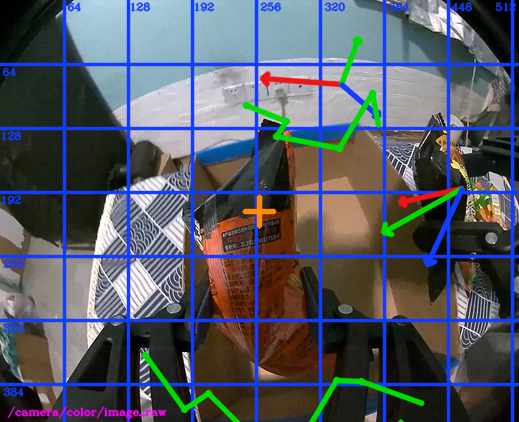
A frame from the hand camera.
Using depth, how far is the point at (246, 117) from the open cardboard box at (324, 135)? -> around 63.4 cm
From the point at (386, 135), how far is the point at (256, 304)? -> around 110.7 cm
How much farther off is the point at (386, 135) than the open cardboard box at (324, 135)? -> around 58.7 cm
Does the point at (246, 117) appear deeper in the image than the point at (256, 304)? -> yep
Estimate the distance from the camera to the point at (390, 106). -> around 67.6 cm
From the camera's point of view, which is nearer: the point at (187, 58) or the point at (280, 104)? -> the point at (187, 58)
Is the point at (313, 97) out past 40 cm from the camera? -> yep
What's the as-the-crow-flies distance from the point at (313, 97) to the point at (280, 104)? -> around 14.0 cm
